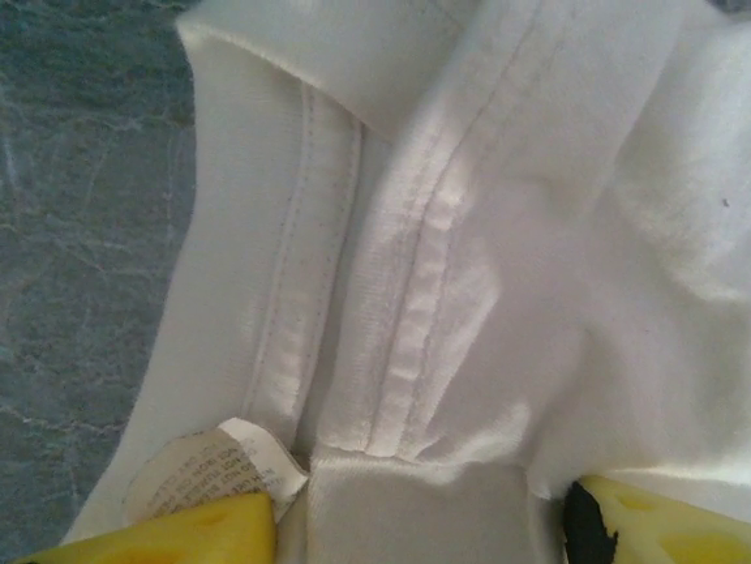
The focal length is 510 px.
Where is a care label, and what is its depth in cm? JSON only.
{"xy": [197, 470], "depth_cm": 8.7}
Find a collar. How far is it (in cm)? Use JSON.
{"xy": [403, 313], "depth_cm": 8.6}
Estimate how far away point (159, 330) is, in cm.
9.2
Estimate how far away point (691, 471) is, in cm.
9.6
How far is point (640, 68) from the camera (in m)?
0.088
